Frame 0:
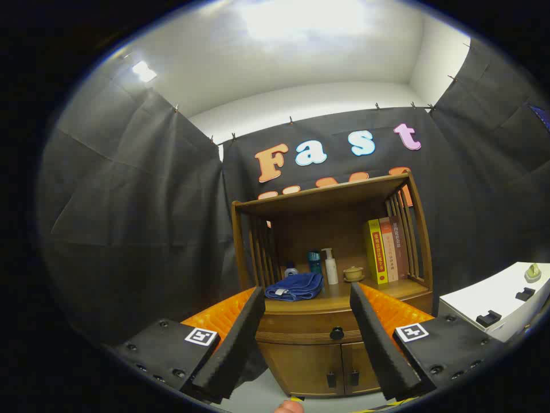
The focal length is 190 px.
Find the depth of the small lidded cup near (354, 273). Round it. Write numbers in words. sixty-seven centimetres
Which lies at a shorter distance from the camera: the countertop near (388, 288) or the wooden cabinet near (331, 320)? the wooden cabinet
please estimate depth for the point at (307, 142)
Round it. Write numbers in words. one hundred forty-five centimetres
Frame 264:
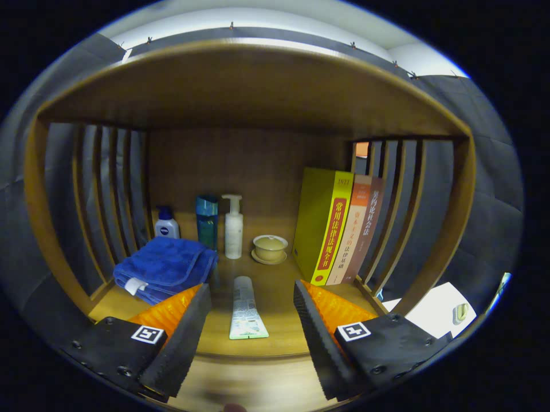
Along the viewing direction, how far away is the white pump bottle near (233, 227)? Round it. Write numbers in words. forty-five centimetres
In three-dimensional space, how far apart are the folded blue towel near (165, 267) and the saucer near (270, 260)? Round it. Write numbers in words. twenty-six centimetres
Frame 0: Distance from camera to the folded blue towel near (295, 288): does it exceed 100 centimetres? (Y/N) N
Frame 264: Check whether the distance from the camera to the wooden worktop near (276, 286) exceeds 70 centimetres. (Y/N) N
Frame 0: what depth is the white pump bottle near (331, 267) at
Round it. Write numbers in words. seventy-five centimetres
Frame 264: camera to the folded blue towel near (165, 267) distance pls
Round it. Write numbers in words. thirty centimetres
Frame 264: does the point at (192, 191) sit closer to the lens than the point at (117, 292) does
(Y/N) N
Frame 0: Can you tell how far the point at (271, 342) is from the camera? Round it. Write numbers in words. forty-two centimetres
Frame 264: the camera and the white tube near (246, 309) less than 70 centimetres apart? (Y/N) Y
